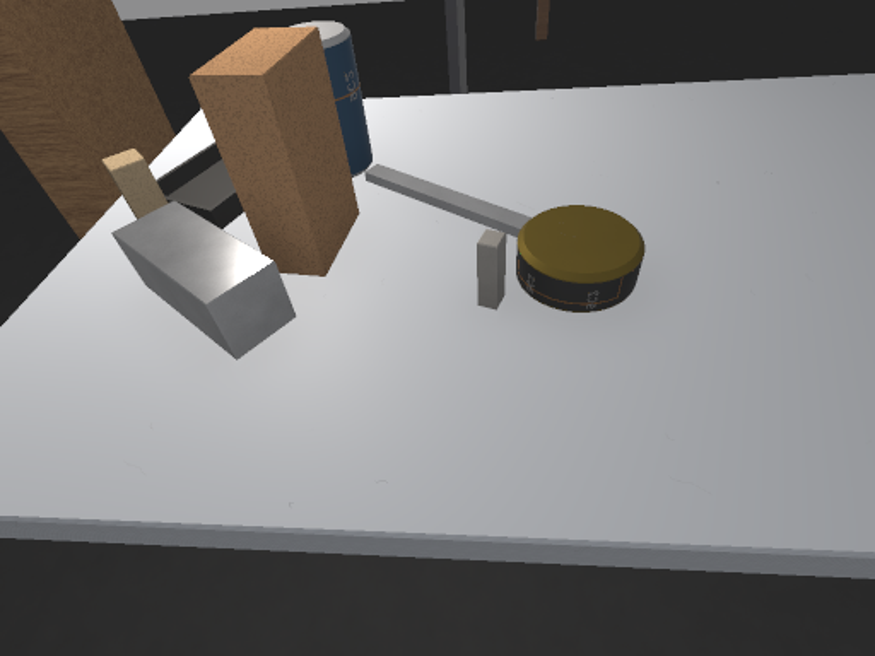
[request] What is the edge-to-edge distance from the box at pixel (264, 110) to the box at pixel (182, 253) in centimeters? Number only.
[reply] 1.9
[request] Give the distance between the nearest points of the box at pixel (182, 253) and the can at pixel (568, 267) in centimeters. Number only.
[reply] 16.1
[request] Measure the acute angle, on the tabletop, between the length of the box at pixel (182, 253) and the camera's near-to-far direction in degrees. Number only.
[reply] 45
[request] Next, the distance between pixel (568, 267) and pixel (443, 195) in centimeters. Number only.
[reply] 16.0
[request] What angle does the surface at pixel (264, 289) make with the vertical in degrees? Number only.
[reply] 0
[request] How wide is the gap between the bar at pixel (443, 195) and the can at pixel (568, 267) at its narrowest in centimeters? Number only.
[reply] 1.0
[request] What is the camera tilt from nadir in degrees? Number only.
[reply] 44
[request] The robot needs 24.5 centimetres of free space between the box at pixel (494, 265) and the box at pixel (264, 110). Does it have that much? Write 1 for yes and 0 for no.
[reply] 0
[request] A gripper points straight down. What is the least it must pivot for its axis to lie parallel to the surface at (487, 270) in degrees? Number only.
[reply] 0
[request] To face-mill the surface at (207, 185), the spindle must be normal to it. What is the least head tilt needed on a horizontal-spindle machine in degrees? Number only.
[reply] 90
